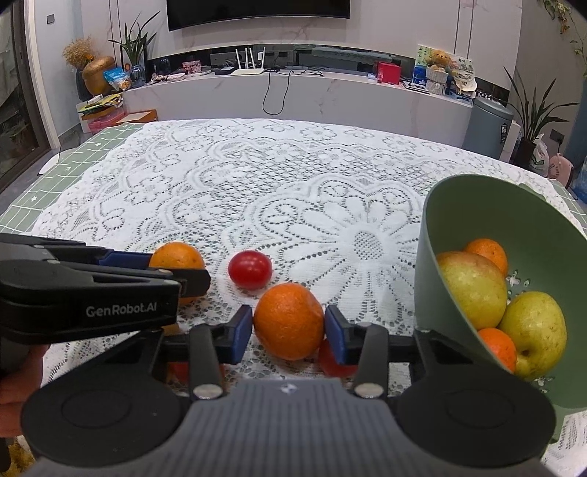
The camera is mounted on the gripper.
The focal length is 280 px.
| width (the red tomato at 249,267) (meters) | 0.033 |
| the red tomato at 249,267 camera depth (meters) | 0.199 |
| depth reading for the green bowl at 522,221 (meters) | 0.186 |
